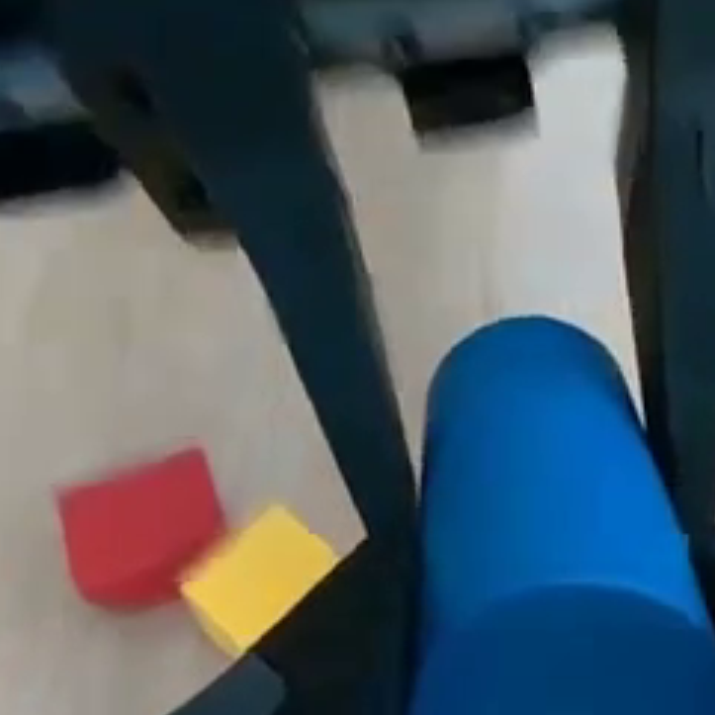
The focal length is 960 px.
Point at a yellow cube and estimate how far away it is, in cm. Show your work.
Location: (253, 582)
Edges: (200, 625), (307, 527)
Size in the image = √((307 − 200)² + (625 − 527)²) = 145 px
True size ≈ 3.2 cm
Distance = focal length × true size ÷ size in the image = 960 × 3.2 ÷ 145 = 21.2 cm
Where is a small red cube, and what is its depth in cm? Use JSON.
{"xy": [134, 523], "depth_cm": 23.0}
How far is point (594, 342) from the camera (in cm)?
12.8
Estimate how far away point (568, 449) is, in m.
0.10
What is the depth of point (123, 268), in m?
0.30
